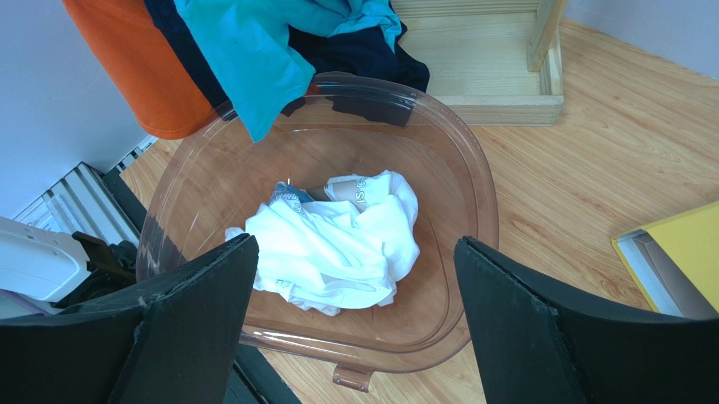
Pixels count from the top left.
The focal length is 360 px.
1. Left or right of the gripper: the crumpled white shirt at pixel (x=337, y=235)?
Left
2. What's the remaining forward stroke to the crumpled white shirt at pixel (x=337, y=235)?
153 millimetres
